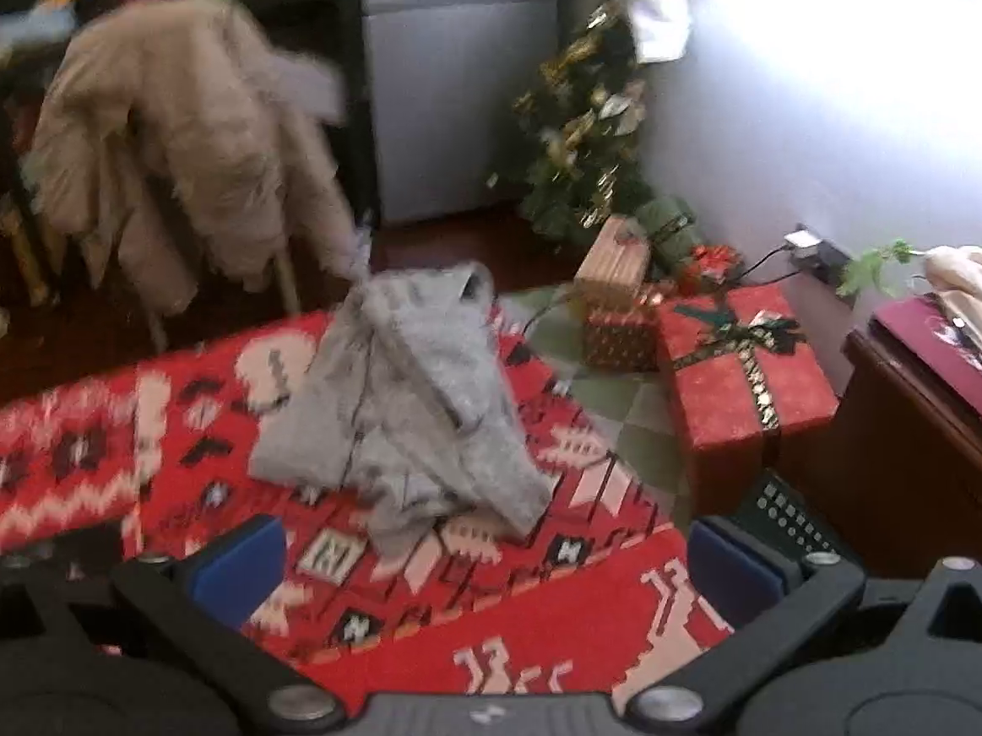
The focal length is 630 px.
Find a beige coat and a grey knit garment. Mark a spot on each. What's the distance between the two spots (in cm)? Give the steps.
Beige coat: pixel (166, 96), depth ≈ 85.4 cm
Grey knit garment: pixel (401, 412), depth ≈ 41.5 cm
Offset in the image plane ≈ 66.1 cm
Depth offset = 85.4 - 41.5 = 43.9 cm
Straight-line distance = √(offset in the image plane² + depth offset²) = √(66.1² + 43.9²) = 79.3 cm
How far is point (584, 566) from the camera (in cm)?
34.5
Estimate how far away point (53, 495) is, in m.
0.389
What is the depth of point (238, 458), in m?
0.418
